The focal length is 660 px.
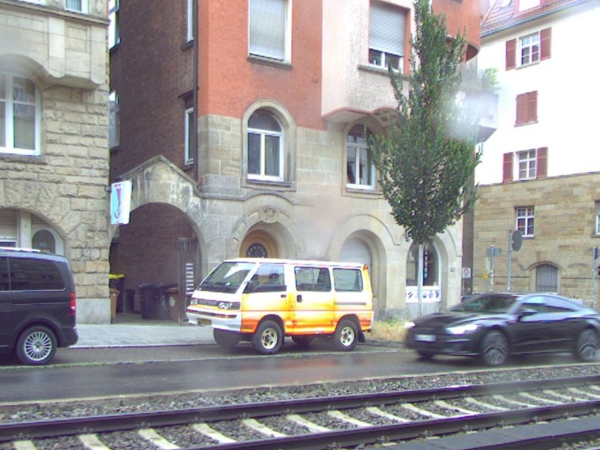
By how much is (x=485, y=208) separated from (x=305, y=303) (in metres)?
31.4

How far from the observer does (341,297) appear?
15.0 meters

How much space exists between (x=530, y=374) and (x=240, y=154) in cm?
1042

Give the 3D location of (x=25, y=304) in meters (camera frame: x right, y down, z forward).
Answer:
(-4.52, 1.23, 10.25)

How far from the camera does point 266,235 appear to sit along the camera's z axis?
20.2 metres

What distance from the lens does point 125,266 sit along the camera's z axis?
2221cm

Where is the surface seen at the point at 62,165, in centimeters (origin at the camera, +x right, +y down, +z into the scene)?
(-577, -144, 1550)

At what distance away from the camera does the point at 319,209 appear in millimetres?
20921

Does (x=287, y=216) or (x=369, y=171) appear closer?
(x=287, y=216)

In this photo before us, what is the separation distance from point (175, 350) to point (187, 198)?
6.03 meters

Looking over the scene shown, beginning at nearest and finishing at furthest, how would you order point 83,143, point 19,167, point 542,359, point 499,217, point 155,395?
point 155,395 → point 542,359 → point 19,167 → point 83,143 → point 499,217

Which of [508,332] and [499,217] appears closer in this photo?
[508,332]

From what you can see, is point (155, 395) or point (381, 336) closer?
point (155, 395)

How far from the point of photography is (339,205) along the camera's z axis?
70.3 ft

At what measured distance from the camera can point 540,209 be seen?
40885mm

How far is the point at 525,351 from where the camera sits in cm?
1544

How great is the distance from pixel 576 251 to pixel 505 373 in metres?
29.6

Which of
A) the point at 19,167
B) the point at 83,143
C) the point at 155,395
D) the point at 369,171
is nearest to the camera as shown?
the point at 155,395

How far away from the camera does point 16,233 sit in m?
15.1

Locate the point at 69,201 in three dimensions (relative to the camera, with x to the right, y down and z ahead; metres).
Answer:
(-5.69, -0.59, 15.65)

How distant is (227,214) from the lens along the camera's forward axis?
1867 centimetres

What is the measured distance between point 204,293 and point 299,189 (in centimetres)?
750

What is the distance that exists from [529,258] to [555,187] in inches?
161
